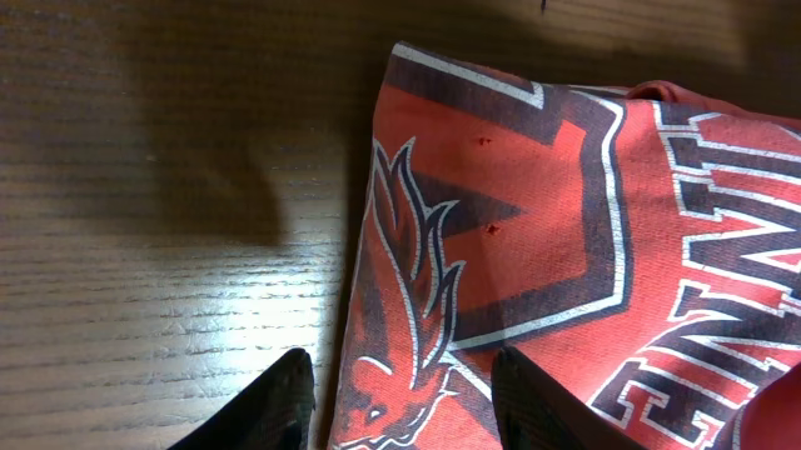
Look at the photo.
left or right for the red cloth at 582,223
Right
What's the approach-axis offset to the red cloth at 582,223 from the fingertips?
About 0.019 meters
